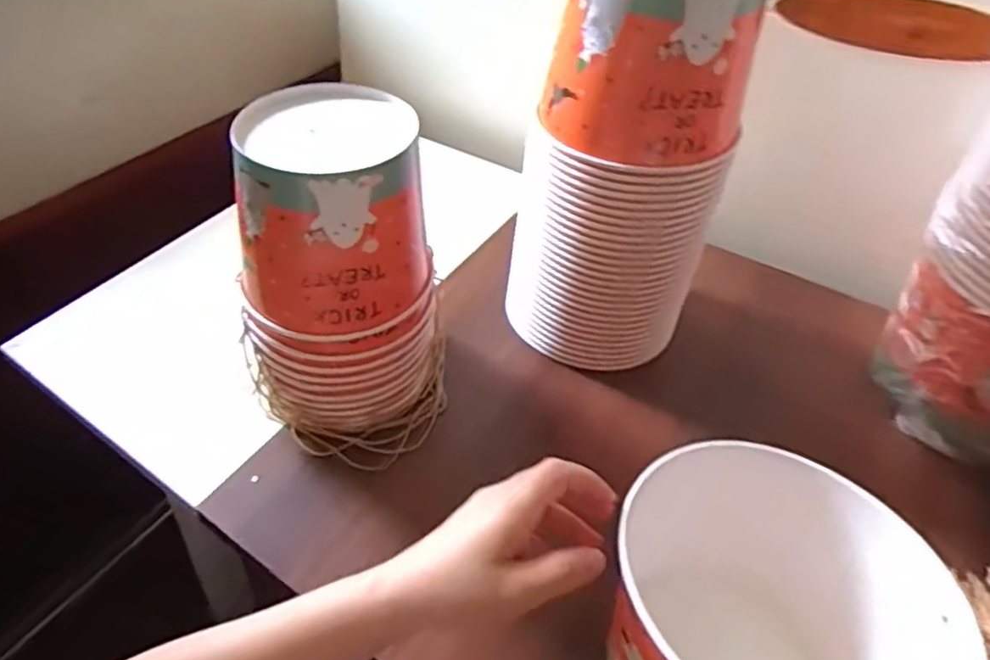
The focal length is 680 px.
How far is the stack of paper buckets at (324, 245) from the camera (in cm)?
54.9
